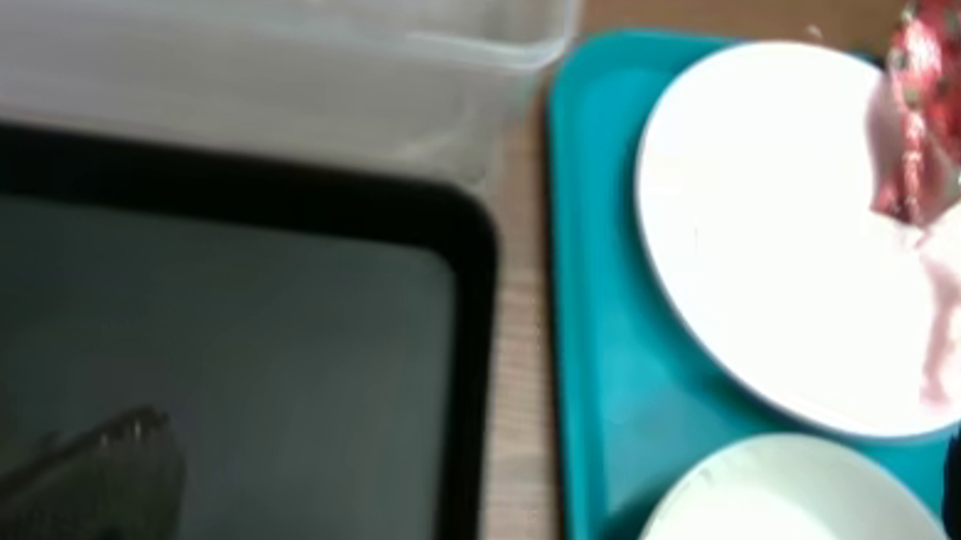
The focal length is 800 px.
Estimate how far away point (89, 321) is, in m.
0.28
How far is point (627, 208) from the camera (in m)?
0.35
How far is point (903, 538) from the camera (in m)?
0.27
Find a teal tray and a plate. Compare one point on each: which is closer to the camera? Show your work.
Teal tray: pixel (654, 410), depth ≈ 31.1 cm
Plate: pixel (792, 272), depth ≈ 35.1 cm
Depths: 31.1 < 35.1
Answer: teal tray
